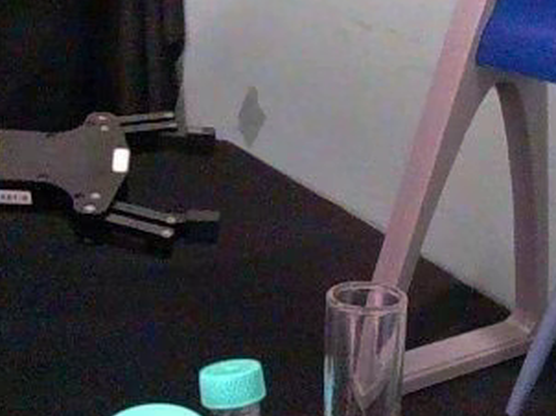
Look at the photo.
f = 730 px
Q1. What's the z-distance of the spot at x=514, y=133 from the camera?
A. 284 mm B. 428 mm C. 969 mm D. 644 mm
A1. B

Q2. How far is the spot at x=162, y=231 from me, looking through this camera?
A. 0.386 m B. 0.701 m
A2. A

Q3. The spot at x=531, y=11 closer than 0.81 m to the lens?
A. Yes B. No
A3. A

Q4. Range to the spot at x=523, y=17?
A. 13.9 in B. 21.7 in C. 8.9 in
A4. A

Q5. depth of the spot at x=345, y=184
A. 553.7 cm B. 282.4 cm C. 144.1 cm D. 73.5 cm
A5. D

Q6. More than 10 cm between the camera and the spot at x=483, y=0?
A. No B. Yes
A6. B

